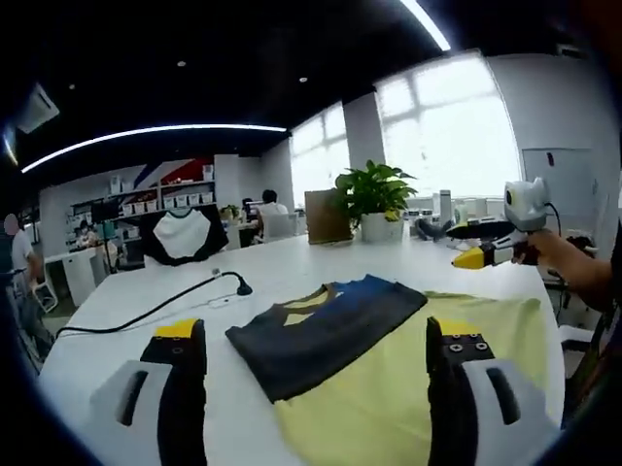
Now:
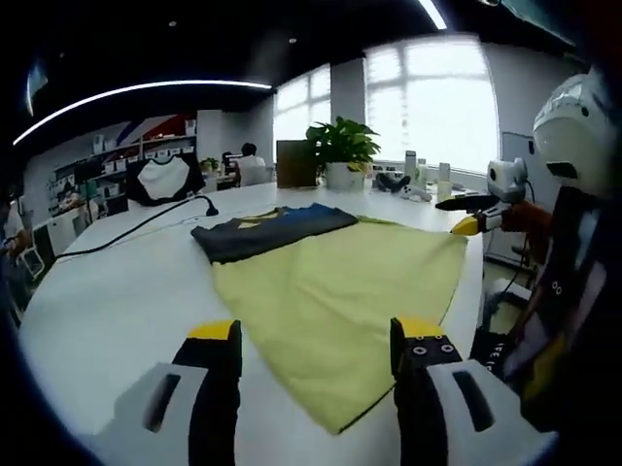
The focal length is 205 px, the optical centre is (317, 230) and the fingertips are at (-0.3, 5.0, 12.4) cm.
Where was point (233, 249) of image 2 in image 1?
[295, 376]
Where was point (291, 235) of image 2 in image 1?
[359, 339]
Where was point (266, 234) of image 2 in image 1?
[327, 340]
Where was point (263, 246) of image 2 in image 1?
[333, 365]
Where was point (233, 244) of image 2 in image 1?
[290, 364]
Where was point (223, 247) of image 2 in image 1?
[279, 372]
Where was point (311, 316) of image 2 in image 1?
out of view
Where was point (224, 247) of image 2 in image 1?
[281, 371]
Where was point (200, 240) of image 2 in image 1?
[243, 352]
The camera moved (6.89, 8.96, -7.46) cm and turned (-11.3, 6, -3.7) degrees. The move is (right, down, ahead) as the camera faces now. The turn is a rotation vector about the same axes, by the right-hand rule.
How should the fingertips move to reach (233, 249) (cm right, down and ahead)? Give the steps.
Same point in image 1: (295, 376)
Lens distortion: too large to triangulate
Depth ~ 28.2 cm
Right of the camera ~ -12.4 cm
Down from the camera ~ 2.7 cm
From the fingertips = (right, down, depth) - fingertips = (-12.4, 2.7, 28.2) - (-0.3, 5.0, 12.4) = (-12.1, -2.3, 15.8) cm
Between the fingers? no
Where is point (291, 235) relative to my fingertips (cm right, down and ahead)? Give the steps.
Same point in image 1: (359, 339)
Lens distortion: too large to triangulate
Depth ~ 34.6 cm
Right of the camera ~ -4.6 cm
Down from the camera ~ 0.8 cm
From the fingertips = (right, down, depth) - fingertips = (-4.6, 0.8, 34.6) - (-0.3, 5.0, 12.4) = (-4.3, -4.2, 22.2) cm
Between the fingers? no
